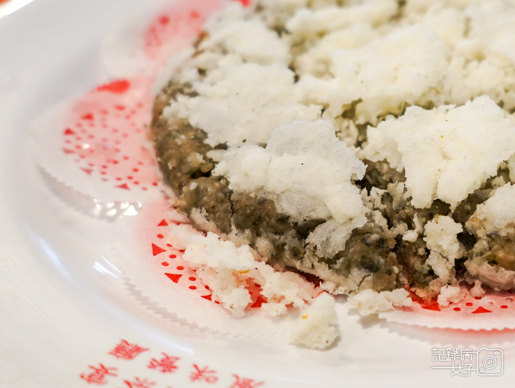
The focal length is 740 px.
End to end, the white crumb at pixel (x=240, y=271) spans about 34 mm.
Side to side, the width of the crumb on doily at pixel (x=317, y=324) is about 11 mm.
